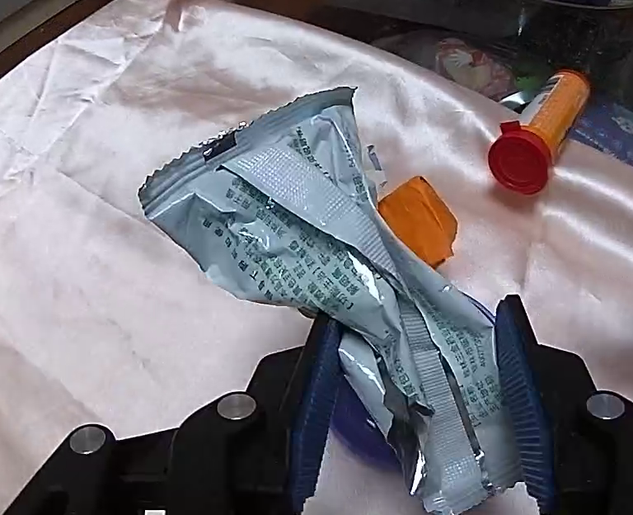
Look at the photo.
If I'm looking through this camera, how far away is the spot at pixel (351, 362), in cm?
11.1 cm
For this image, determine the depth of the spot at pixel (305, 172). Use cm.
11.6 cm
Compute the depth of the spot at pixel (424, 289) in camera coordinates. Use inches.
4.3 in
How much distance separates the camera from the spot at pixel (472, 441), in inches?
4.1 in
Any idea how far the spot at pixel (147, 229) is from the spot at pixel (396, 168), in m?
0.131 m
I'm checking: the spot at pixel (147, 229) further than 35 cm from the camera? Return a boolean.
False
